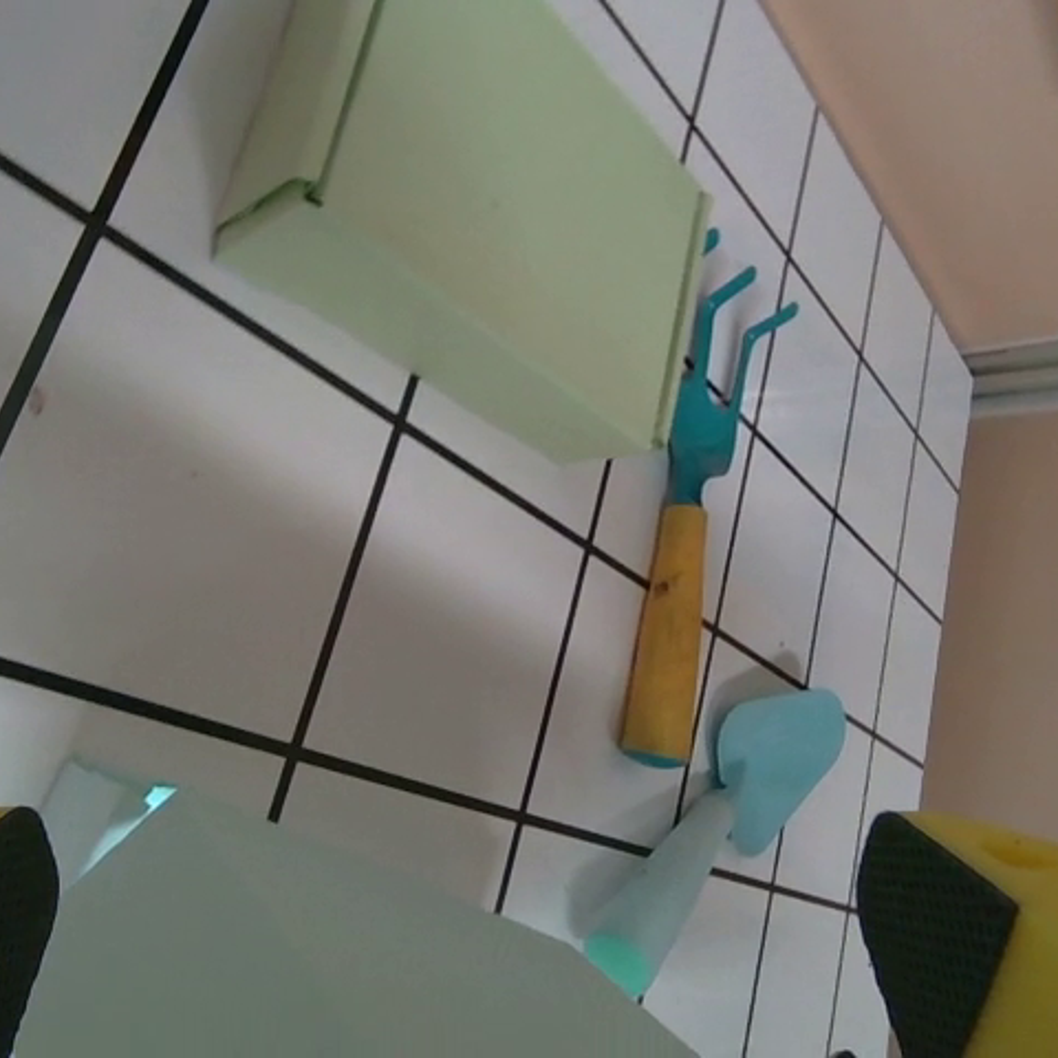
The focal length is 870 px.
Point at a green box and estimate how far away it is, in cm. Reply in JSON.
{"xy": [450, 186], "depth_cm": 22.2}
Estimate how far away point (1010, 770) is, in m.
0.588
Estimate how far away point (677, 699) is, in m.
0.326
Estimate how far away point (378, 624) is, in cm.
25.6
